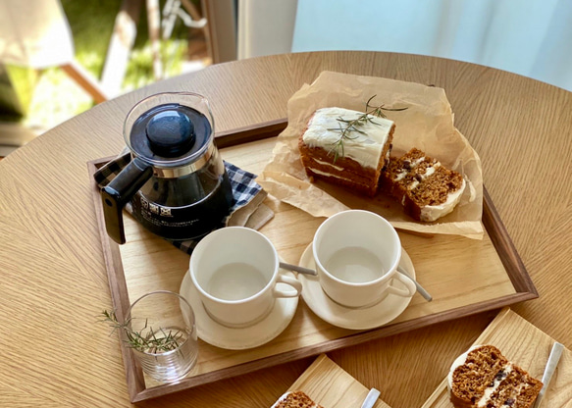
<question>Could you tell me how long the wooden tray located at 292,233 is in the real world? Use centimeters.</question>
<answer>It measures roughly 44.0cm.</answer>
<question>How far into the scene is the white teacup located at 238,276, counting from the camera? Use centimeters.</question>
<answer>97.2cm or so.</answer>
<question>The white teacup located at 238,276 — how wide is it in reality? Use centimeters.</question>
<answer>Best guess: 9.3cm.</answer>
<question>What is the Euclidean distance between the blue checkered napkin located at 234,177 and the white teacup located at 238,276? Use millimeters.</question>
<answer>Just about 140mm.</answer>
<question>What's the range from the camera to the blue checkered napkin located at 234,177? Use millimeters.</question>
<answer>Roughly 1064mm from the viewpoint.</answer>
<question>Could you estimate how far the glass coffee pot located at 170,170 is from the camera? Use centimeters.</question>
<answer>Looks like 94.2cm.</answer>
